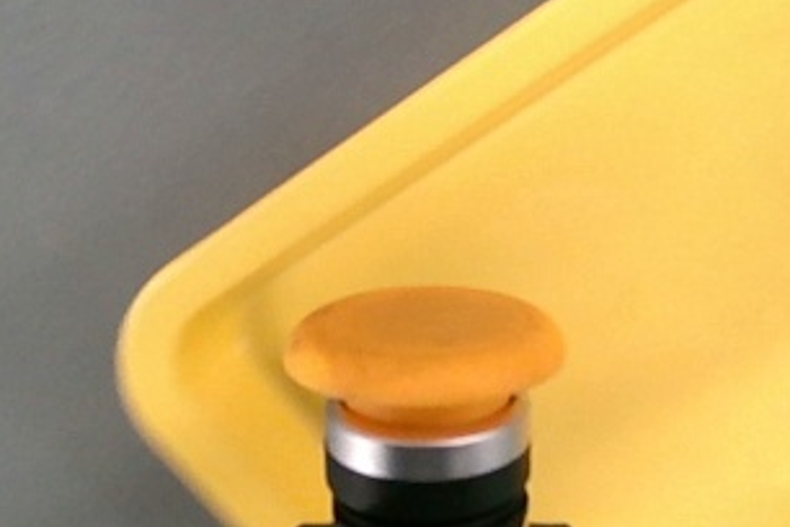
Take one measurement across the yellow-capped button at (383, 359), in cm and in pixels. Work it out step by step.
True span ≈ 3.8 cm
Opposite edges: (285, 359), (561, 359)
Span in pixels = 561 - 285 = 276 px
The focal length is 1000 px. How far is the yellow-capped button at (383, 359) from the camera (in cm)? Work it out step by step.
Depth = focal length × true span / span in pixels = 1000 × 3.8 / 276 = 13.8 cm
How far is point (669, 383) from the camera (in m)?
0.30
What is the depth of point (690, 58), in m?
0.26
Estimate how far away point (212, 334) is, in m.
0.28
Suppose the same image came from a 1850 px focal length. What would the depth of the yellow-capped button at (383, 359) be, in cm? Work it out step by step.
Depth = focal length × true span / span in pixels = 1850 × 3.8 / 276 = 25.5 cm
